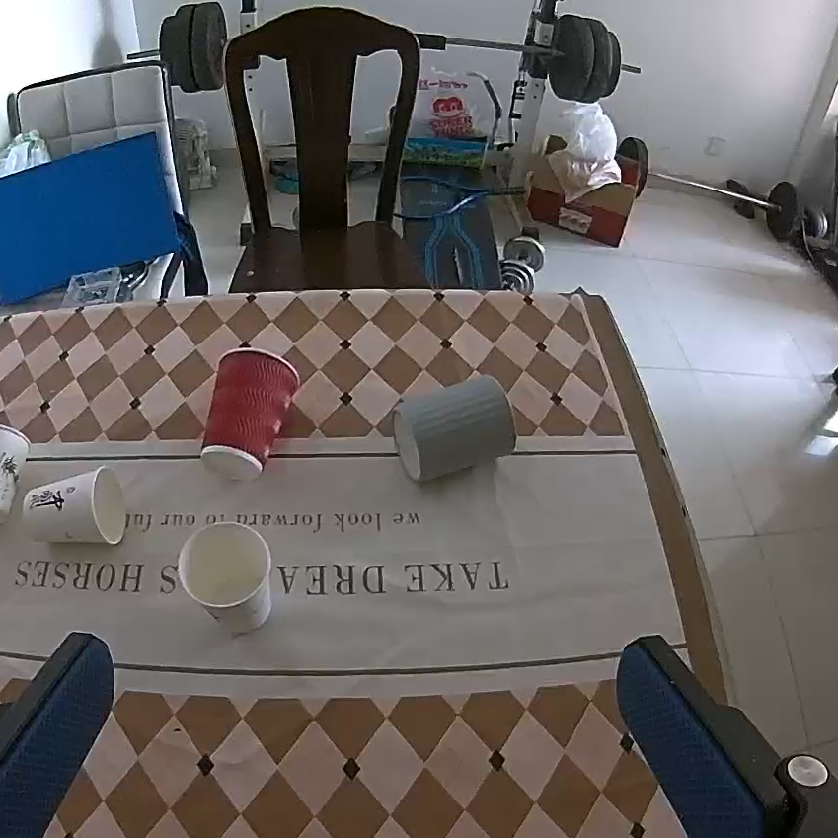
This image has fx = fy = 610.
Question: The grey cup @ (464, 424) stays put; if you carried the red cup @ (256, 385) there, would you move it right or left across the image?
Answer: right

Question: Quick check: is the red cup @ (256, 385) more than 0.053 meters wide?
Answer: Yes

